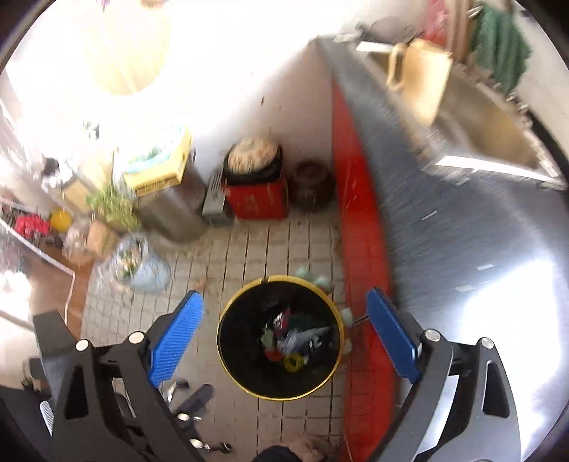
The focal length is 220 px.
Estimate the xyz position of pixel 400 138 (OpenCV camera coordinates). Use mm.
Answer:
(130, -108, 204)

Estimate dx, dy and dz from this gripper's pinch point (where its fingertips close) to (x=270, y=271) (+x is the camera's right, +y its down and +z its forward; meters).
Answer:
(-0.067, 0.124, 0.814)

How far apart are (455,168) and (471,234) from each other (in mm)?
77

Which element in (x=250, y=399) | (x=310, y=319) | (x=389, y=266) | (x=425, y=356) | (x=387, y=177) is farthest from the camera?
(x=250, y=399)

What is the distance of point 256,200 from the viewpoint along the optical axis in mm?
976

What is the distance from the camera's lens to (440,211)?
0.153m

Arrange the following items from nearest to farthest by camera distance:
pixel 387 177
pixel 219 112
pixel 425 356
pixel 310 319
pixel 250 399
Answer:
pixel 425 356
pixel 387 177
pixel 310 319
pixel 250 399
pixel 219 112

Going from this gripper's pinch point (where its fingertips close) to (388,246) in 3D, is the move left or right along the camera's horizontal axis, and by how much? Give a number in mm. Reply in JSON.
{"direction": "right", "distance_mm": 77}

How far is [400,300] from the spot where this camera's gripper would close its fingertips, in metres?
0.078

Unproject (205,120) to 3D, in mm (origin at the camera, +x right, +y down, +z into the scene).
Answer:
(-368, -524, 858)

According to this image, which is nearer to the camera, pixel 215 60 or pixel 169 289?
pixel 215 60

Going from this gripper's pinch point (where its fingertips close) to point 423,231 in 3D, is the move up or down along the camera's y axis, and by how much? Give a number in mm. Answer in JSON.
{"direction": "up", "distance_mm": 39}

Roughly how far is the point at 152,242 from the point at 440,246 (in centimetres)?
136.4

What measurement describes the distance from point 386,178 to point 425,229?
0.060 metres

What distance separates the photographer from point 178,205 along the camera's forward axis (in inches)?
35.02

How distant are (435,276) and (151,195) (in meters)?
0.956

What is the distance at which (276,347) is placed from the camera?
55.2 cm

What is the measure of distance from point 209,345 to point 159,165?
2.461ft

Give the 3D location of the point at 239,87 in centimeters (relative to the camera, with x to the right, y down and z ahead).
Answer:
(-19.1, -61.1, 74.4)

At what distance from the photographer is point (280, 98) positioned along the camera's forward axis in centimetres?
79.9

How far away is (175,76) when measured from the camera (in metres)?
0.638

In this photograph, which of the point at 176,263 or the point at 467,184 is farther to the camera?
the point at 176,263

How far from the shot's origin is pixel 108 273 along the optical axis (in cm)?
81.1

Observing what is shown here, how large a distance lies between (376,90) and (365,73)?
0.228 ft

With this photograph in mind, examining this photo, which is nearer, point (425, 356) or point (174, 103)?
point (425, 356)

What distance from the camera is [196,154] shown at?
1.004m

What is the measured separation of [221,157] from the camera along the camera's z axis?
104.3 cm
